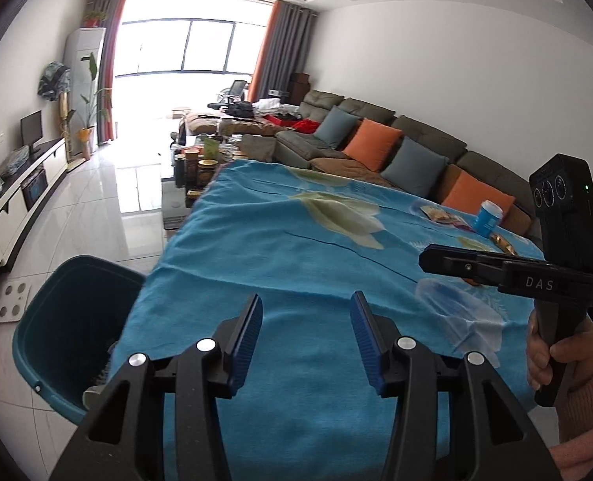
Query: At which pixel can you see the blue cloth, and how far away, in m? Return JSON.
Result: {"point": [303, 265], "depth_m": 0.25}
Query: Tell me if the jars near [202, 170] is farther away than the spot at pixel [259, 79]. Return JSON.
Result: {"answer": false}
